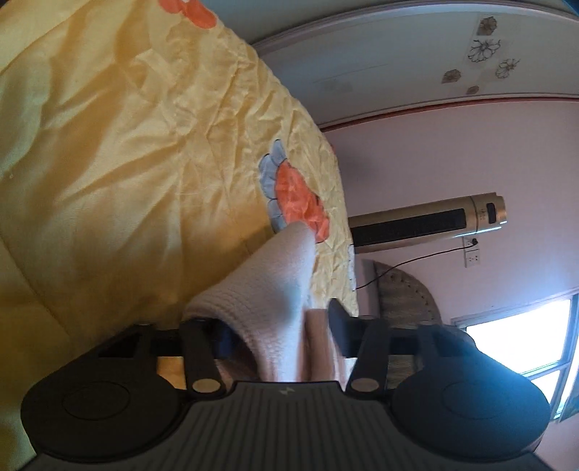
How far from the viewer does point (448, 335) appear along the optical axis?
79 mm

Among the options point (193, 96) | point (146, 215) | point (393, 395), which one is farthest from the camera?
point (193, 96)

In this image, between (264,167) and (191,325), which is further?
(264,167)

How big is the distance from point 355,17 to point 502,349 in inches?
69.57

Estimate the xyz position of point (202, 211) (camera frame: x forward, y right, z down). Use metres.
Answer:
(0.147, -0.047, -0.017)

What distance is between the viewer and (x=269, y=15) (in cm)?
49.1

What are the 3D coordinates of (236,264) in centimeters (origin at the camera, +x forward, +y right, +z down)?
(17.2, -3.2, 1.5)

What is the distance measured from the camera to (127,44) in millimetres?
92

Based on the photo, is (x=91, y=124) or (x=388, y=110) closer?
(x=91, y=124)

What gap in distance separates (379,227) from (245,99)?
0.73m

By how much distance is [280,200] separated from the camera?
254mm

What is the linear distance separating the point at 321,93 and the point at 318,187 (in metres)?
0.73

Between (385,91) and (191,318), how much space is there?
118.4cm

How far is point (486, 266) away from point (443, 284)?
0.872 ft

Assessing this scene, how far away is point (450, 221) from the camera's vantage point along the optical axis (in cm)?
75.8

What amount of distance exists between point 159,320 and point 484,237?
146.7 centimetres

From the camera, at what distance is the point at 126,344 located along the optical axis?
0.08 m

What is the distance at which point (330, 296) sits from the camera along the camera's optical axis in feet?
1.26

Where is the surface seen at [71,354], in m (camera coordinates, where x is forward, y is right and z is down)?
(0.065, -0.074, 0.039)

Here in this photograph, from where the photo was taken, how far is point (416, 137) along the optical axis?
1.19 meters

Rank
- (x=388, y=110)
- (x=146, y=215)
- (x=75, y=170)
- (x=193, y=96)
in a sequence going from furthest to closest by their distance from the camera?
(x=388, y=110) > (x=193, y=96) > (x=146, y=215) > (x=75, y=170)

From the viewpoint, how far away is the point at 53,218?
66 millimetres

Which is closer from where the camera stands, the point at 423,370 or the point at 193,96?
the point at 423,370
